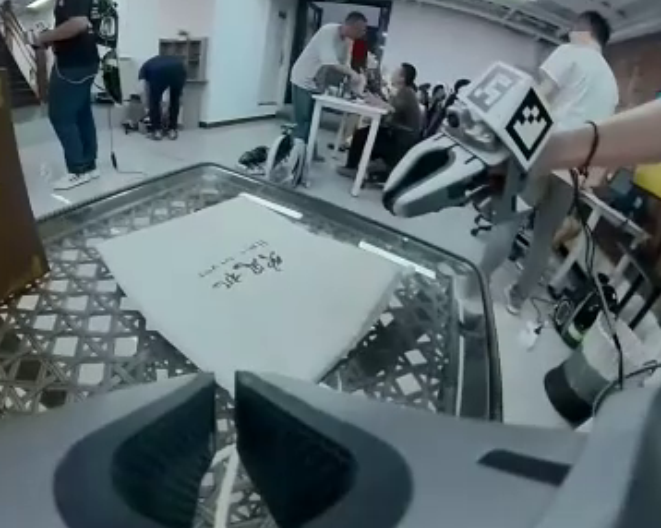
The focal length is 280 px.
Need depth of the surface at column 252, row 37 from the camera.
The surface at column 252, row 37 sits about 359.7 centimeters away.
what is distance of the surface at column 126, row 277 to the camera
Its depth is about 24.4 centimeters.
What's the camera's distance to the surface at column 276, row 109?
Maybe 530.3 centimeters.
